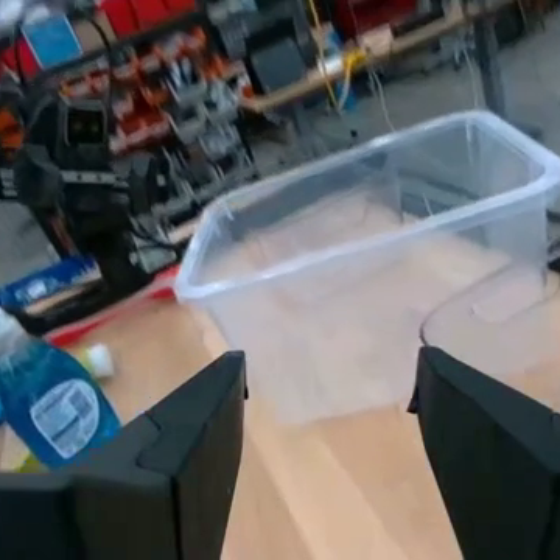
Input: sideways move needed to align with the bottle at pixel (59, 413)?
Output: I'd say 0.192 meters to the left.
Input: Along the direction of approach, how far does the bottle at pixel (59, 413) lie ahead of the tips?
Output: Close to 0.256 meters.
Input: Tell me whether the hand should shift up or down, as the wrist camera sees it, to point at the bottle at pixel (59, 413).
Output: It has to go down to point at the bottle at pixel (59, 413).
